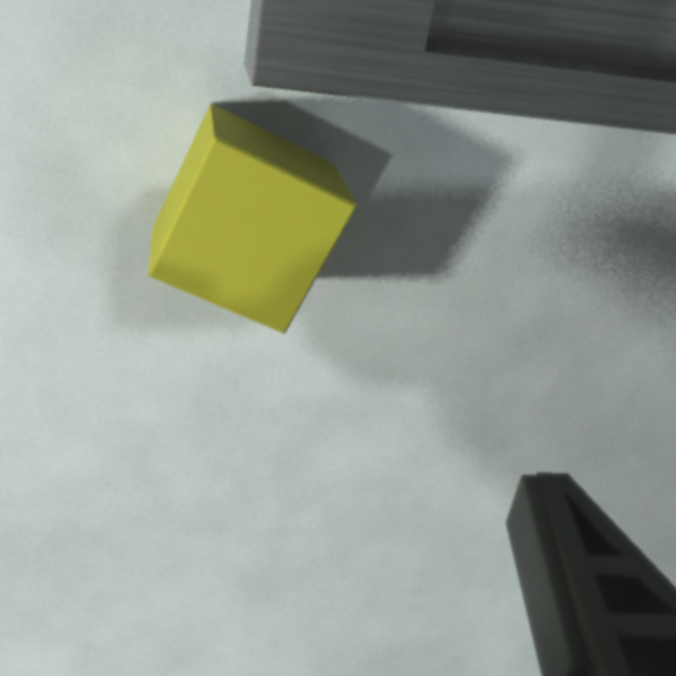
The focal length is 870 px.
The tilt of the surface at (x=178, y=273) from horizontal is 0°.
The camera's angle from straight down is 28°.
